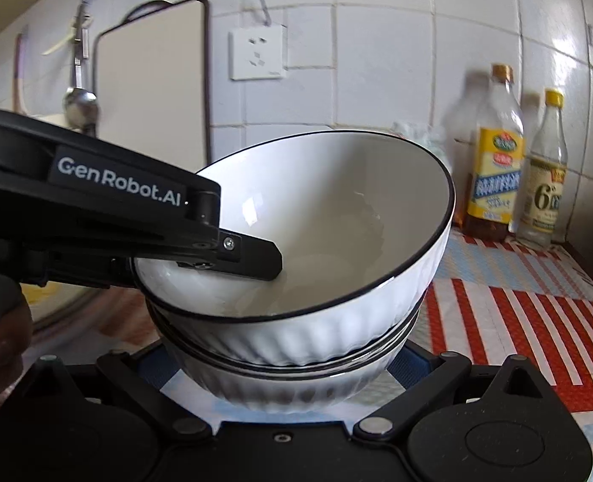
Prompt: depth from camera for the point at (229, 120)
Round it.
Response: 0.51 metres

Prompt: Of the point at (523, 382) and the point at (201, 18), which has the smaller depth?
Response: the point at (523, 382)

Prompt: How far off is the point at (73, 110) from whoever took this picture? Round it.
Response: 0.47 metres

Prompt: If I'm looking through this camera, how far away is the point at (336, 215)? Round it.
Response: 0.15 metres

